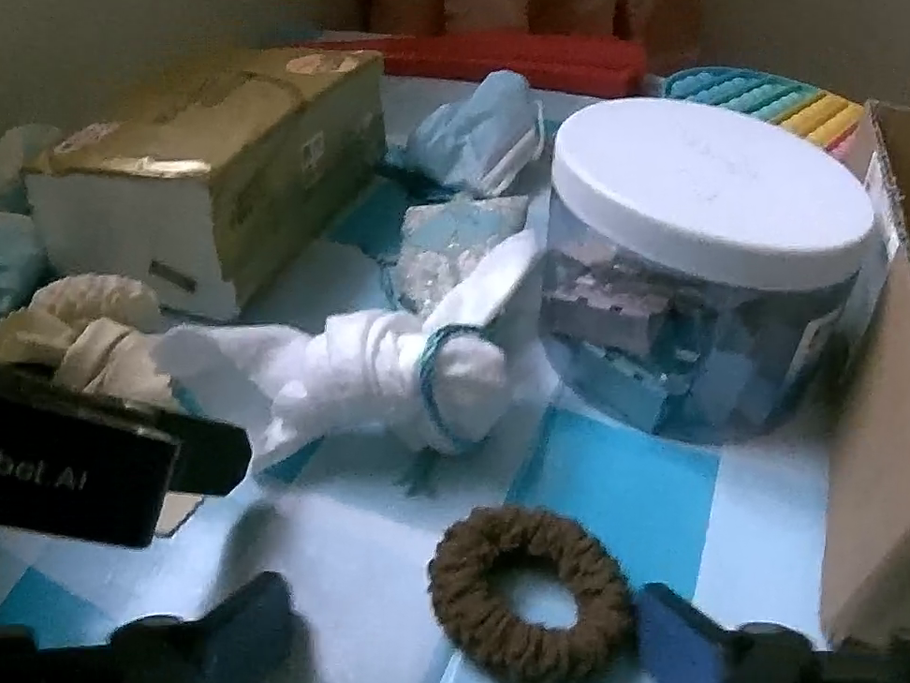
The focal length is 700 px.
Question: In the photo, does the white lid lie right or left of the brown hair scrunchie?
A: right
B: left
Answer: A

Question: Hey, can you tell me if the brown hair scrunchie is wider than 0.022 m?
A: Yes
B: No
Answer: A

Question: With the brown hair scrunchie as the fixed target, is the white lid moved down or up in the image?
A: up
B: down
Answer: B

